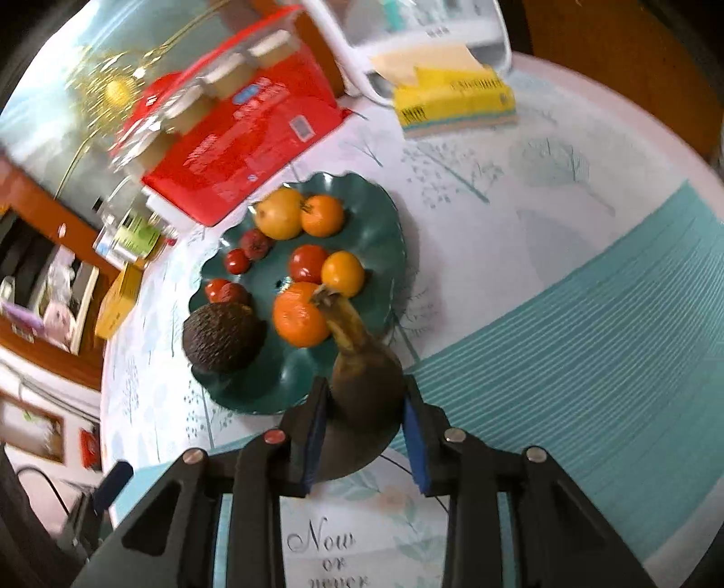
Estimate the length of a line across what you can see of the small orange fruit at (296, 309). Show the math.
Real span ≈ 4.4 cm
Endpoints: (290, 285), (306, 347)
Span in pixels = √((306 - 290)² + (347 - 285)²) = 64 px
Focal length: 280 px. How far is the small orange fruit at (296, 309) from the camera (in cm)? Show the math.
Depth = focal length × real span / span in pixels = 280 × 4.4 / 64 = 19.2 cm
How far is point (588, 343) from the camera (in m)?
0.129
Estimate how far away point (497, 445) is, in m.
0.133
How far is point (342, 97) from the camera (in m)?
0.417
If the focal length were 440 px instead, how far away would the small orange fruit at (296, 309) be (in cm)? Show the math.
Depth = focal length × real span / span in pixels = 440 × 4.4 / 64 = 30.3 cm
